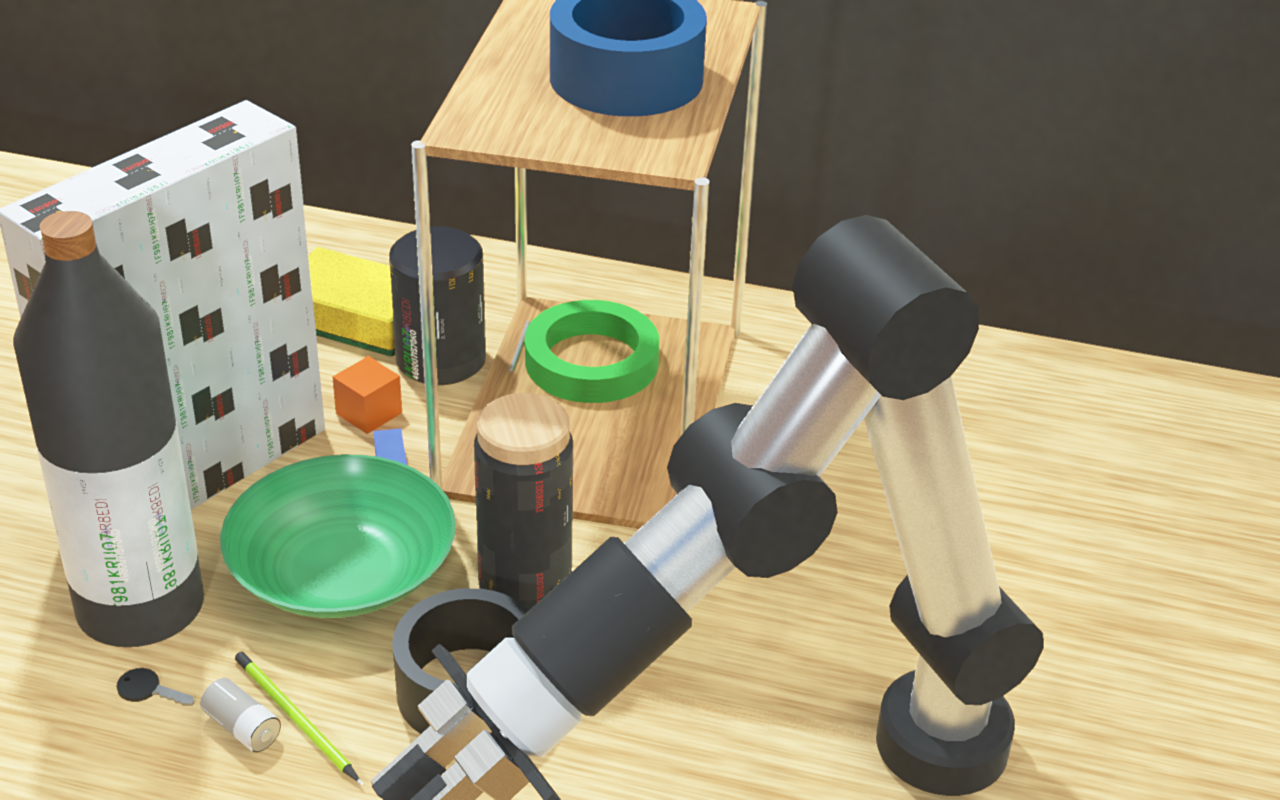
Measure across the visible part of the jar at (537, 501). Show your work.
Actual size ≈ 6.4 cm
Endpoints: (476, 501), (572, 501)
Size in pixels = 572 − 476 = 96 px
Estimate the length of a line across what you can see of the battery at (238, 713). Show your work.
Actual size ≈ 5.7 cm
Endpoints: (206, 688), (273, 741)
Size in pixels = √((273 − 206)² + (741 − 688)²) = 85 px
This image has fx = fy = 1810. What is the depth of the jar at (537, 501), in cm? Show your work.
Distance from the camera = focal length × actual size ÷ size in pixels = 1810 × 6.4 ÷ 96 = 120.7 cm
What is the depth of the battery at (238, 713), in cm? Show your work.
Distance from the camera = focal length × actual size ÷ size in pixels = 1810 × 5.7 ÷ 85 = 121.4 cm
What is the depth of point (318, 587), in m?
1.27
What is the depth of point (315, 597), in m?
1.26
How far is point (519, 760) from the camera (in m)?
0.94
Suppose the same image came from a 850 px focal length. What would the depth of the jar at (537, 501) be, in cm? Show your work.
Distance from the camera = focal length × actual size ÷ size in pixels = 850 × 6.4 ÷ 96 = 56.7 cm
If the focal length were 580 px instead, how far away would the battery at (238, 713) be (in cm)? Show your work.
Distance from the camera = focal length × actual size ÷ size in pixels = 580 × 5.7 ÷ 85 = 38.9 cm
